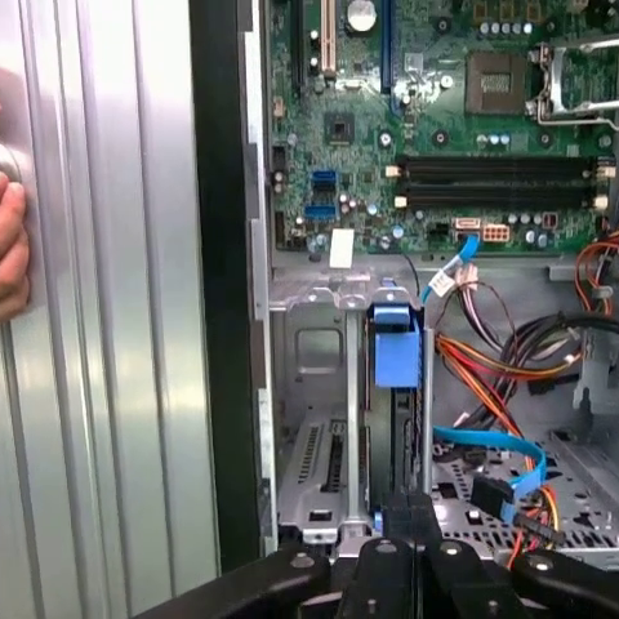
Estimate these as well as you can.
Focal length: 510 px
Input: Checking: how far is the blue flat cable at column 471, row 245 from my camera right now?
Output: approx. 330 millimetres
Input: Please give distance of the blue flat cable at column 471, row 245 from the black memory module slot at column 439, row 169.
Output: approx. 66 millimetres
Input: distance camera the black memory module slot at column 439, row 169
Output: approx. 358 millimetres
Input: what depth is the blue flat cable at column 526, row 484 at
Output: approx. 218 millimetres
